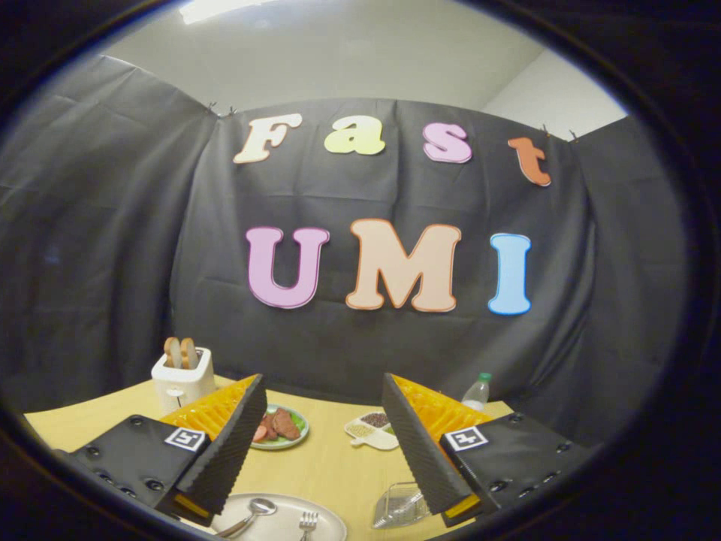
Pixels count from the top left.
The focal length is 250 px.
The camera is separated from the surface at (401, 372) by 72.6 cm.
From where the picture was taken, the surface at (285, 175) is about 82.5 cm away.
The surface at (195, 235) and the surface at (491, 346) sit about 119.6 cm from each other.
The surface at (491, 346) lies at roughly 70.2 cm from the camera.
The photo places the surface at (478, 243) at a depth of 74.6 cm.
Along the camera's viewing axis, the surface at (195, 235) is 82.2 cm out.
The estimated depth of the surface at (543, 270) from the camera is 70.7 cm.
